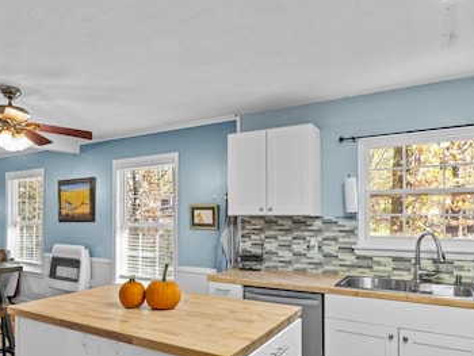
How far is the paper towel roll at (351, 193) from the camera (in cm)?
336.5
